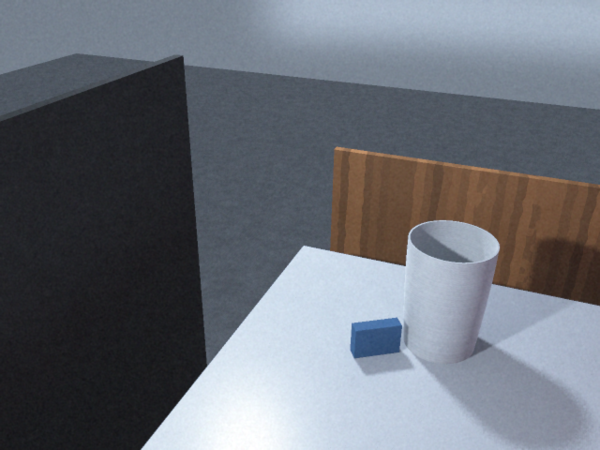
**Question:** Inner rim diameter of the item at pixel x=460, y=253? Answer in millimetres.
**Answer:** ~132 mm.

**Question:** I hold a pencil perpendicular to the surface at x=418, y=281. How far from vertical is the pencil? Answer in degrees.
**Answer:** ~88°.

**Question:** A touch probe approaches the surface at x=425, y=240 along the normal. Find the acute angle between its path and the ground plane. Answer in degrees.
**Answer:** ~1°.

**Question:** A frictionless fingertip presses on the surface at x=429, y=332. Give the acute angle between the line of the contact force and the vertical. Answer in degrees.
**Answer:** ~86°.

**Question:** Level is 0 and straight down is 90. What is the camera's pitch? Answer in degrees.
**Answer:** ~27°.

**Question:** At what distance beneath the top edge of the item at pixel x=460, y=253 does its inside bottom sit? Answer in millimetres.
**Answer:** ~192 mm.

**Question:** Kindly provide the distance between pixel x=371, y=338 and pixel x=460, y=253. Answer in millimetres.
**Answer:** ~208 mm.

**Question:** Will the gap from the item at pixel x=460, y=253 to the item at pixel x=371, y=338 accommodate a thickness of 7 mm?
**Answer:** Yes.

